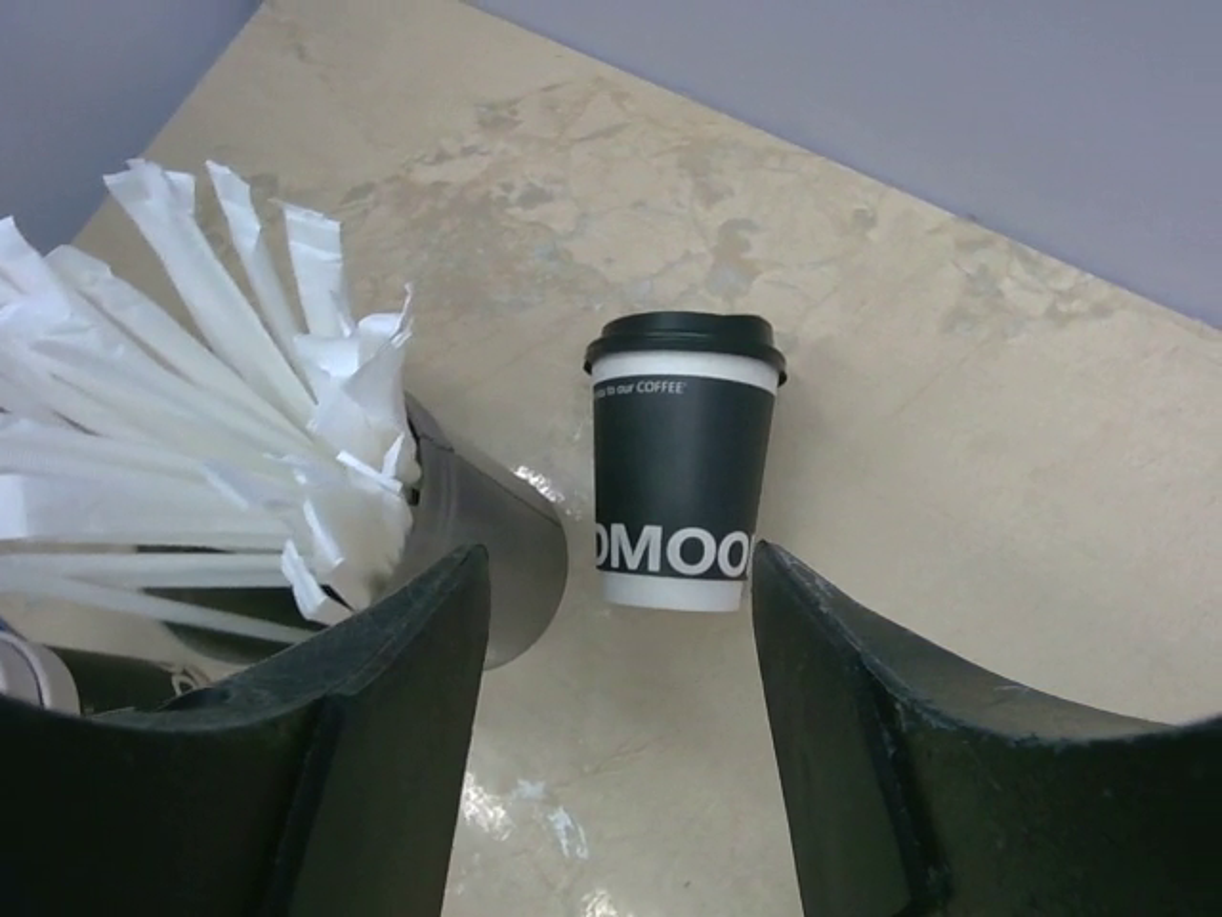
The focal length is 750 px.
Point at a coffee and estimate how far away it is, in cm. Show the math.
Location: (682, 469)
Endpoints: (685, 312), (685, 610)
Size in pixels = 610 - 312 = 298 px
Physical size: about 11.9 cm
Depth = focal length * physical size / size in pixels = 750 * 11.9 / 298 = 29.9 cm
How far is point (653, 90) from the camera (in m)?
0.436
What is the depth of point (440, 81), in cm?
47.0
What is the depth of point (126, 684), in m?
0.336
